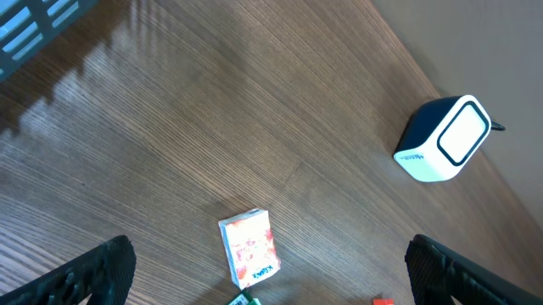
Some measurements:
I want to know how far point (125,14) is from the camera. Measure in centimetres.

Roughly 27.4 centimetres from the viewpoint.

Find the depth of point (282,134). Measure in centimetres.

35.1 centimetres or so.

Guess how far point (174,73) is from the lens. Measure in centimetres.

It's about 29.4 centimetres away.

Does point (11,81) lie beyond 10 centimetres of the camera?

Yes

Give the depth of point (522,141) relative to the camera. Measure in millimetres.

511 millimetres or so.

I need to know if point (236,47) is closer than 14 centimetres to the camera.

No

